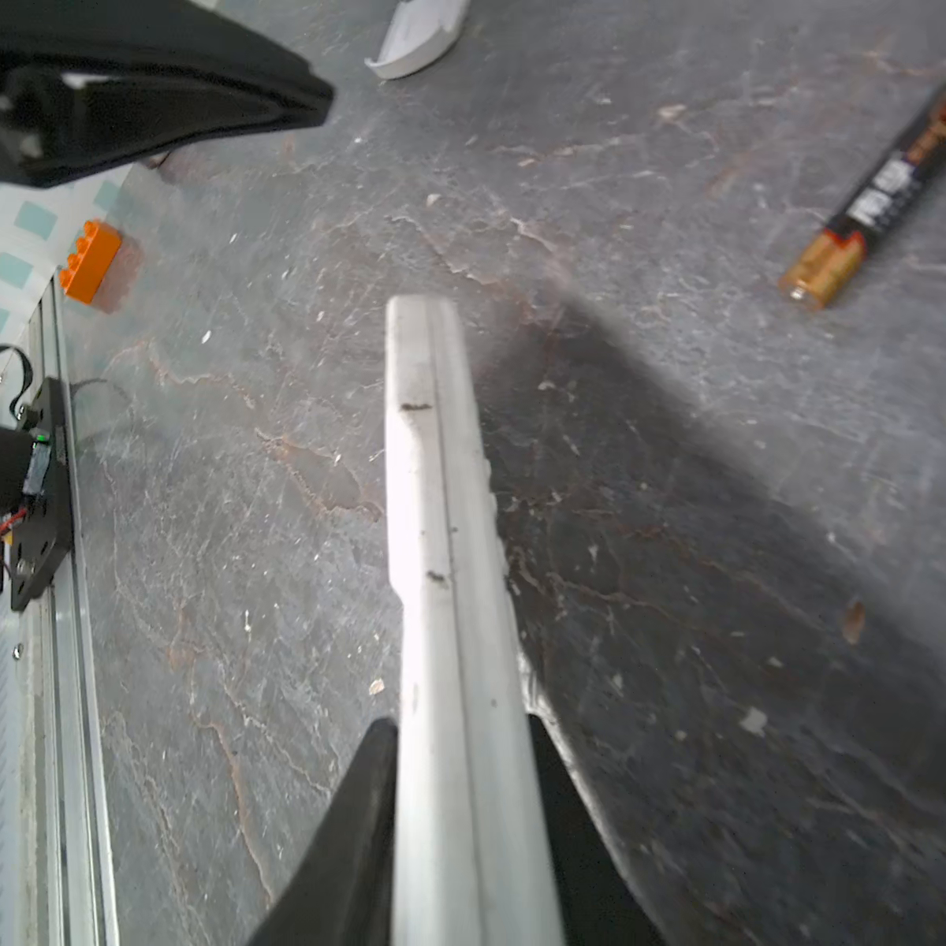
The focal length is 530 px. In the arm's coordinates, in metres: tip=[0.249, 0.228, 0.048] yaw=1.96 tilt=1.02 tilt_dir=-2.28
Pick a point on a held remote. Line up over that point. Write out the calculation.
Held remote: at (434, 491)
Where the gripper would land: (552, 738)
Offset right in the image ≈ 0.006 m (as if seen from straight overhead; perspective puts the point's pixel left of the landing spot)
Offset up in the image ≈ 0.042 m
Image right, in the arm's axes = (cos(yaw), sin(yaw)) = (cos(1.96), sin(1.96)) = (-0.379, 0.925)
Image up, in the arm's axes = (-sin(yaw), cos(yaw)) = (-0.925, -0.379)
Move = offset right * image right + offset up * image up = 0.006 * (-0.379, 0.925) + 0.042 * (-0.925, -0.379) = (-0.041, -0.010) m
Goal = tip + move = (0.249, 0.228) + (-0.041, -0.010) = (0.208, 0.218) m
Distance to move = sqrt((-0.041)^2 + (-0.010)^2) = 0.042 m
Already lined up (within 0.02 m)? 0.042 >= 0.02, so no
